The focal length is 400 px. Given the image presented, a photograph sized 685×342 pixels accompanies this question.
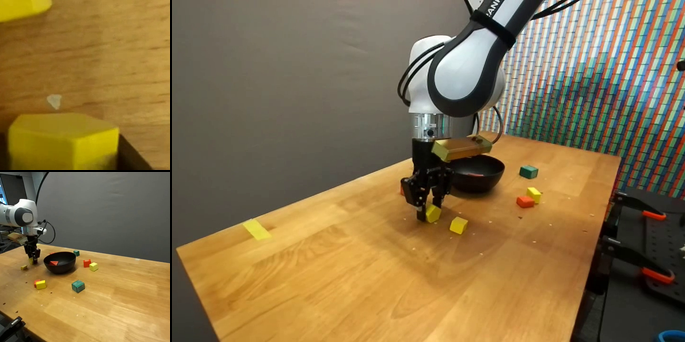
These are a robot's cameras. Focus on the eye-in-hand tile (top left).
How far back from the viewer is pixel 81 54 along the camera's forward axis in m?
0.169

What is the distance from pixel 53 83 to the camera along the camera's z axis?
168 mm

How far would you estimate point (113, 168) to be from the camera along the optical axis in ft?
0.505

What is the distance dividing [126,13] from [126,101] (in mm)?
36

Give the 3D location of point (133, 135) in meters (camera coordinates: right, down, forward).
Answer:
(0.020, 0.022, 0.184)

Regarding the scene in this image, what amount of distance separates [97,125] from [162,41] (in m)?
0.048

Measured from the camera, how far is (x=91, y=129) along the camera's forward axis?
15.0 centimetres

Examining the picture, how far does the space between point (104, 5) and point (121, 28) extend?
0.012 meters

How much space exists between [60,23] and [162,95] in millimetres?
55

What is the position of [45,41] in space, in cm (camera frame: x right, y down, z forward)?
(-1.6, -1.7, 16.4)

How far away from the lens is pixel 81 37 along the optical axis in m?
0.168

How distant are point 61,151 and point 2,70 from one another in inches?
1.73

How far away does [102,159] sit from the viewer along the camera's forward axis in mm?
148

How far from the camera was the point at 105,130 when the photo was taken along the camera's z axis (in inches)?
5.94

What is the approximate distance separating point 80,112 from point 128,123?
0.88 inches

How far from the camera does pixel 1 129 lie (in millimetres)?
164

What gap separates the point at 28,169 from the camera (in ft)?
0.460

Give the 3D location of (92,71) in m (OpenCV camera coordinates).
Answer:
(0.003, -0.005, 0.172)
